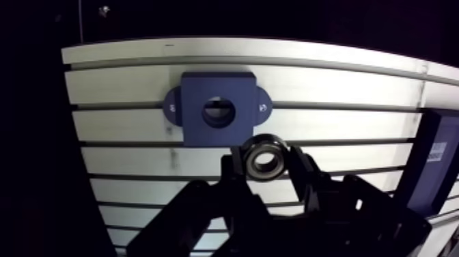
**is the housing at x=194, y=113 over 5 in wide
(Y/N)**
N

